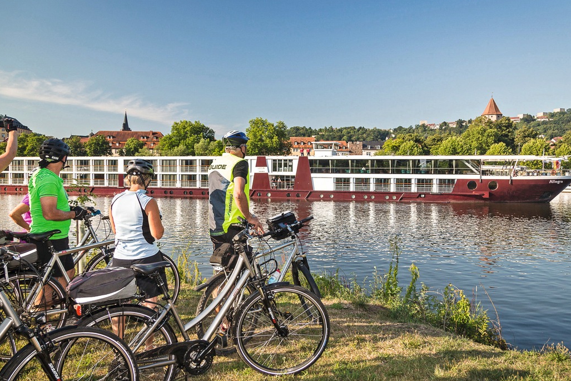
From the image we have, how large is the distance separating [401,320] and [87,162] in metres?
57.2

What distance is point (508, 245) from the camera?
19924mm

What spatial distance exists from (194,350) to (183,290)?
4185mm

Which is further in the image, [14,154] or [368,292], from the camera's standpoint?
[368,292]

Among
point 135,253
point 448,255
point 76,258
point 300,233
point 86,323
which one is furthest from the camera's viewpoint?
point 300,233

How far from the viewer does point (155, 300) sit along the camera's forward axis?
4.07 metres

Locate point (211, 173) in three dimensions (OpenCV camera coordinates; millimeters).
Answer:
(-886, -200, 5039)

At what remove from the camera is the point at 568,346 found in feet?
26.5

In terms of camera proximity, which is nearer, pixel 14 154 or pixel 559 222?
pixel 14 154

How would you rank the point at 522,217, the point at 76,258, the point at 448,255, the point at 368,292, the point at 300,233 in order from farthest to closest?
the point at 522,217, the point at 300,233, the point at 448,255, the point at 368,292, the point at 76,258

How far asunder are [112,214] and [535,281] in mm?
13872

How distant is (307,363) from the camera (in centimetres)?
409

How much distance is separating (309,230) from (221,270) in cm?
2018

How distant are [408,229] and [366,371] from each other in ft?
69.5

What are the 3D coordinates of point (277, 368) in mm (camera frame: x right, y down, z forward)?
(-81, 1786, 4180)

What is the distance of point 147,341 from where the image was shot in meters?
3.50

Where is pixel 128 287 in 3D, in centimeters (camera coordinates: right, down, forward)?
(-122, 75, 328)

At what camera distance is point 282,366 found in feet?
13.8

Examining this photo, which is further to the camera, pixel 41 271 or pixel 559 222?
pixel 559 222

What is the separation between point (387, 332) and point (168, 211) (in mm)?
30831

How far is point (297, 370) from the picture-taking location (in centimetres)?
407

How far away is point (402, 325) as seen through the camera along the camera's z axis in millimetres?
6083

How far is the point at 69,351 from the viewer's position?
298 centimetres
